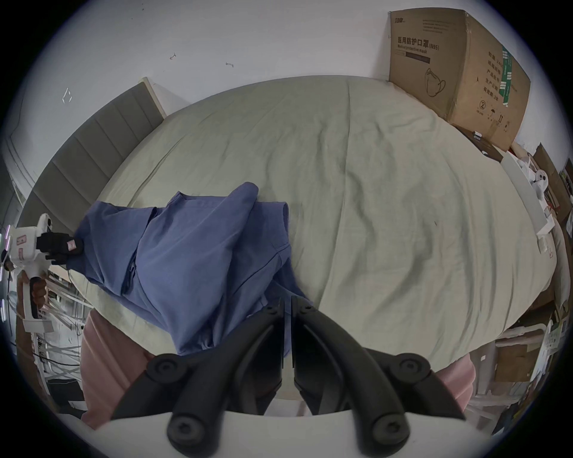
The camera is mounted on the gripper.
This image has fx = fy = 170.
Q1. Measure how far pixel 321,195 and pixel 420,310 are from each other. (Unit: inches) Just the number.
A1. 7.2

Q2. How far is pixel 149,176 beyond pixel 304,293 as seen from the camera (inches)? Just the number.
A2. 7.5

Q3. nearer the camera? pixel 415,139 or pixel 149,140
A3. pixel 415,139

Q4. Is it pixel 321,195 or pixel 420,310 that's closer to the camera?
A4. pixel 420,310

Q5. Can you estimate how far pixel 149,176 is from pixel 321,97 (inches)? Just the number.
A5. 22.1

Q6. Depth to pixel 321,97, please. (Unit: inches) Just the number.
A6. 16.7

Q7. How far is pixel 415,139 from pixel 149,140 (inches)? Just the number.
A7. 40.8

